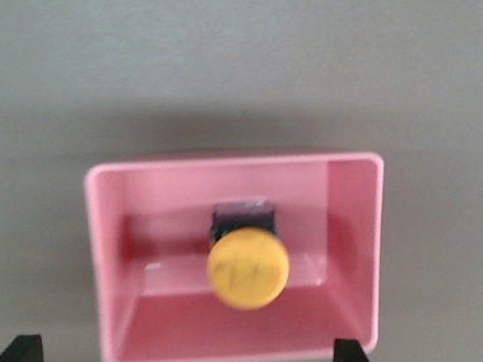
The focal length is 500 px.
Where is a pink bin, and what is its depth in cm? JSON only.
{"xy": [163, 319], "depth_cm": 29.5}
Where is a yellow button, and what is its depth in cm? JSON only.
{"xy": [249, 261], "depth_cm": 23.3}
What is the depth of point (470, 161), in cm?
32.0
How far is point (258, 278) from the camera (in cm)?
23.4
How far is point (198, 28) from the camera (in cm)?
29.0
